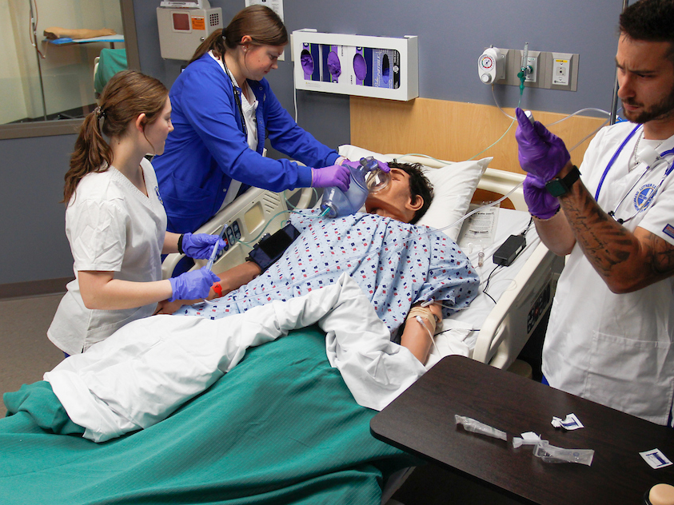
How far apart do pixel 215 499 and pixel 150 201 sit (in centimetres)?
99

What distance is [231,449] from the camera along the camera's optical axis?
156cm

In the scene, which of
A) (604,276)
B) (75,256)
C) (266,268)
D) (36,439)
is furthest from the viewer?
(266,268)

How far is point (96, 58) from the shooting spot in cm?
382

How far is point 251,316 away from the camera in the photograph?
6.05 feet

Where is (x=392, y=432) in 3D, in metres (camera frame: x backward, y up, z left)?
(-1.32, -0.35, -0.11)

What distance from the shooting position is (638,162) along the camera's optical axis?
150 centimetres

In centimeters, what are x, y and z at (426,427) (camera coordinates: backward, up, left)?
(-133, -35, -18)

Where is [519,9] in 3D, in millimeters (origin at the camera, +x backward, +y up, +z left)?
(-2627, 980, -734)

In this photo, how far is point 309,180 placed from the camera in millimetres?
2523

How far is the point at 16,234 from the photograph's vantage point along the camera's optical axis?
382 cm

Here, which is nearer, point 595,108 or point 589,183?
point 589,183

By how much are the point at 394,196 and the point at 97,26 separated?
2.19 m

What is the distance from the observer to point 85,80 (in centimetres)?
385

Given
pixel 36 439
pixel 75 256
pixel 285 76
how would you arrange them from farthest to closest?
1. pixel 285 76
2. pixel 75 256
3. pixel 36 439

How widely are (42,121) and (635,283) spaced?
11.0 ft

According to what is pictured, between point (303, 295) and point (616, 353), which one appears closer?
point (616, 353)

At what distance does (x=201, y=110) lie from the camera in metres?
2.42

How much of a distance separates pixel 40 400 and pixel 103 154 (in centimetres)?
70

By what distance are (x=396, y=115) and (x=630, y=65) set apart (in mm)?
1819

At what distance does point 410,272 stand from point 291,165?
62 centimetres

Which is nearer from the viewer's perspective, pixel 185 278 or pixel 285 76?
pixel 185 278

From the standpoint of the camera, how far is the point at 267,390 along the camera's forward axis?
5.43 feet
